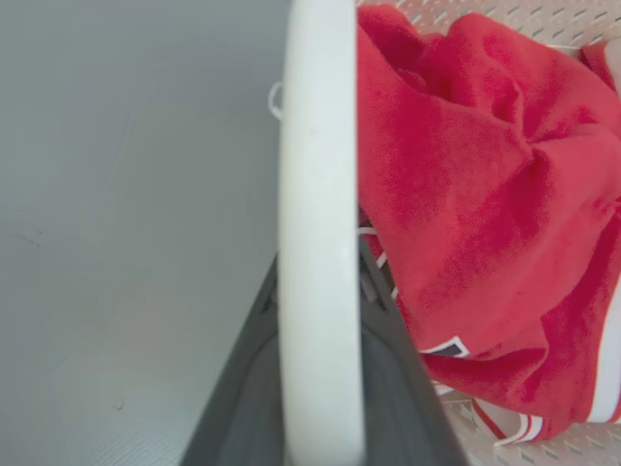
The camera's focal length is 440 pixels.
[INFO] depth of pixel (537, 385) (mm): 162
[INFO] larger camera distance pixel (524, 13) or pixel (507, 389): pixel (524, 13)
[INFO] pixel (507, 389) to pixel (537, 385) straight line (mm): 20
[INFO] Euclidean distance pixel (524, 13) to pixel (587, 302) (mm): 131
[INFO] depth to pixel (503, 395) (mm): 153
[INFO] pixel (584, 323) camera depth (mm): 163
[INFO] straight-line distance pixel (584, 323) to pixel (556, 345) (mm): 13
